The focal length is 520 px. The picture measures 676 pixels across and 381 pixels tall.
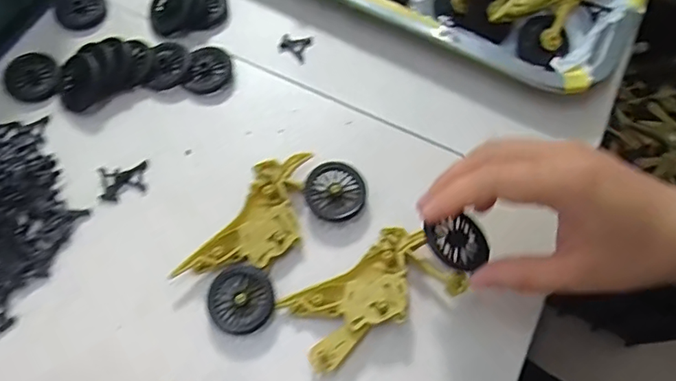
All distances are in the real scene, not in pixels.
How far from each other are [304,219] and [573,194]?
152 millimetres

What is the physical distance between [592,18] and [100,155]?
34.9 centimetres

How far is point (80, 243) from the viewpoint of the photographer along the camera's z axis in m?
0.311

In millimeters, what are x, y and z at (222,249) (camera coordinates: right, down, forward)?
(-67, 34, 300)

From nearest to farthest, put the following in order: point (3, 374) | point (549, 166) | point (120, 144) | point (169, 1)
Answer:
point (549, 166) < point (3, 374) < point (120, 144) < point (169, 1)

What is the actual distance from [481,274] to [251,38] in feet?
0.763

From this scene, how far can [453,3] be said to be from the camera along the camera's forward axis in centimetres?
36.5

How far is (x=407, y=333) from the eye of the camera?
0.290 m

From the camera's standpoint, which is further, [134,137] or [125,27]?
[125,27]

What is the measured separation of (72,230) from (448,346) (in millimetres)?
232

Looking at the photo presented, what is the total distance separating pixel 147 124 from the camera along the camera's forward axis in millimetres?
345

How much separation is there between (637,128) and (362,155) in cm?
62.3

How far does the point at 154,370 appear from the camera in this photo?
0.282 meters

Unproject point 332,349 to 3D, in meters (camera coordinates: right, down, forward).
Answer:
(-0.003, 0.085, 0.278)

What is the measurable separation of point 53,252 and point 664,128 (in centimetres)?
79.8

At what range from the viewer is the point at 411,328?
29.2 cm

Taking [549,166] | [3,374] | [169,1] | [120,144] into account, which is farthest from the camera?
[169,1]

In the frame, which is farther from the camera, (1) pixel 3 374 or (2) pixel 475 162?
(1) pixel 3 374

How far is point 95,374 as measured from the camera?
11.10 inches

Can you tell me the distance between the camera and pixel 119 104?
0.352 m

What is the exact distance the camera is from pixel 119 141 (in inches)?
13.30

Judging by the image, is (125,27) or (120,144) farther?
(125,27)

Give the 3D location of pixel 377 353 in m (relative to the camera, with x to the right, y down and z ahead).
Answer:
(0.022, 0.090, 0.287)
